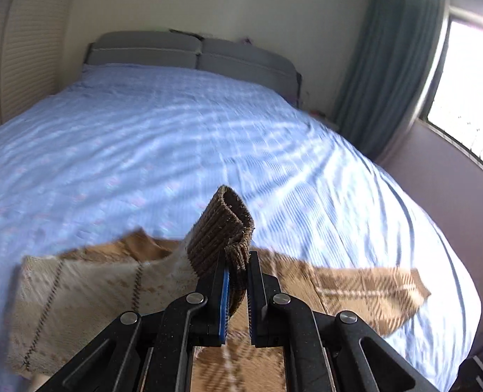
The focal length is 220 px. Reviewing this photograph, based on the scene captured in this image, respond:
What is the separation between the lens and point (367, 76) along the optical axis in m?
1.598

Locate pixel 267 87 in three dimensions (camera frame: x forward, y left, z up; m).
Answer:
(1.608, -0.220, 0.894)

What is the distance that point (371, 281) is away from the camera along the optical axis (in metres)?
0.307

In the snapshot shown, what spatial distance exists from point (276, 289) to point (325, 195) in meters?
0.455

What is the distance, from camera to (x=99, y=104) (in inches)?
25.26

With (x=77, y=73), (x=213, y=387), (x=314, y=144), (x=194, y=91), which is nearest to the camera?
(x=213, y=387)

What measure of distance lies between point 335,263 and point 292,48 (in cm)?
215.8

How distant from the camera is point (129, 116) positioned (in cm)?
57.8

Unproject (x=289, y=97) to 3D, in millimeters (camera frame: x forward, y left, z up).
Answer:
(1716, -416, 861)

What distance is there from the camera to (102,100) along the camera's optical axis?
2.261 feet

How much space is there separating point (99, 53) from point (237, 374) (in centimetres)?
196.4

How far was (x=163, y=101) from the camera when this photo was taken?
780 millimetres

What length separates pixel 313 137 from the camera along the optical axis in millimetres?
972

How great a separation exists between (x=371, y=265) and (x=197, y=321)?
405 millimetres

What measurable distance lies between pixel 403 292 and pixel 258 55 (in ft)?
6.173

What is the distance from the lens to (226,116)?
77.4 cm

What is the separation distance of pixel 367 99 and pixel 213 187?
2009 mm

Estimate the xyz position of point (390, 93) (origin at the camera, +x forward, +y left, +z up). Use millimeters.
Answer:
(1400, -1305, 903)

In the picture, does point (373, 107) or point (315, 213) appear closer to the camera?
point (315, 213)

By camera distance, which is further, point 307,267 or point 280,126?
point 280,126

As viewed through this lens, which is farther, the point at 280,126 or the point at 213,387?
the point at 280,126

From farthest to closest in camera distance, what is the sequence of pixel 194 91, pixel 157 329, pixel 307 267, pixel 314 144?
pixel 194 91, pixel 314 144, pixel 307 267, pixel 157 329

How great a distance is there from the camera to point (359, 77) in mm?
1717
